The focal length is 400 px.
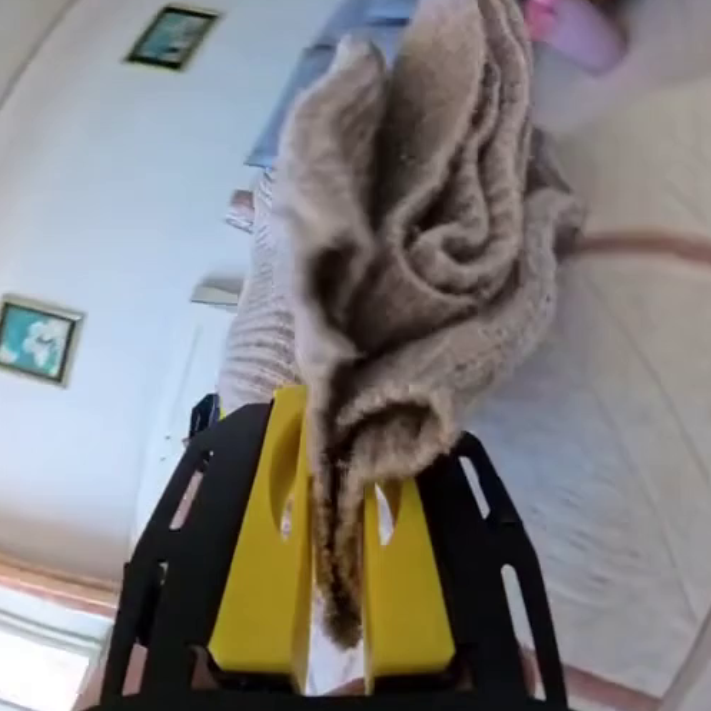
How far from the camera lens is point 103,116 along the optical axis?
204.7 centimetres

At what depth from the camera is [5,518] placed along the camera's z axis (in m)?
1.870

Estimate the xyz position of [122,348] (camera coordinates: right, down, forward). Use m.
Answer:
(-1.366, -0.094, 2.136)

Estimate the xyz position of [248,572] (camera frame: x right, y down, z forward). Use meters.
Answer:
(-0.020, 0.039, 0.064)

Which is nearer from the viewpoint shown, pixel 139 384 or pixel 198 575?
pixel 198 575

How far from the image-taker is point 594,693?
10.9 centimetres

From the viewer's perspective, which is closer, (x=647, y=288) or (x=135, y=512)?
(x=647, y=288)

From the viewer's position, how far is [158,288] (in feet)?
7.077

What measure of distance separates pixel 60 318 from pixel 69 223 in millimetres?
582

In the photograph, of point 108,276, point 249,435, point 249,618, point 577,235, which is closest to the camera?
point 249,618

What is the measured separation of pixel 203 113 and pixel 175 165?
1.213ft

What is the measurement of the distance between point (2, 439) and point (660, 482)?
9.886 feet

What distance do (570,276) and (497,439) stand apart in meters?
0.093

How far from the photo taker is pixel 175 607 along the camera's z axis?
5.6 centimetres

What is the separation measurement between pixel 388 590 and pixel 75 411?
2.653 m

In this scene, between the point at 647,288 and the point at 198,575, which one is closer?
the point at 198,575

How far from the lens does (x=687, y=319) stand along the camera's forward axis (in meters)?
0.131

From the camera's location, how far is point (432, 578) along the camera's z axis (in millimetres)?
65

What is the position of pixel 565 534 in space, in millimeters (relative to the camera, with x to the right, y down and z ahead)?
(90, 71, 143)

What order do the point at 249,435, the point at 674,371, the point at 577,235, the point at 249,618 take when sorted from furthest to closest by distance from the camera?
the point at 577,235, the point at 674,371, the point at 249,435, the point at 249,618

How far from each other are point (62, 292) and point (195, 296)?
0.861m

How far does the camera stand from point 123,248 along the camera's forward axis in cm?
210.9

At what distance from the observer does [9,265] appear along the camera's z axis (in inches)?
76.84
